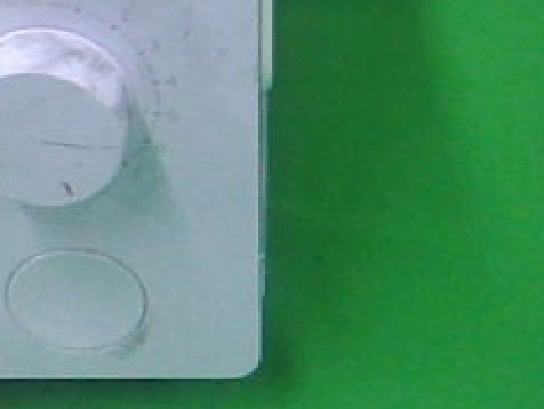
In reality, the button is 1.4 inches wide.
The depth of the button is 11.3 inches.
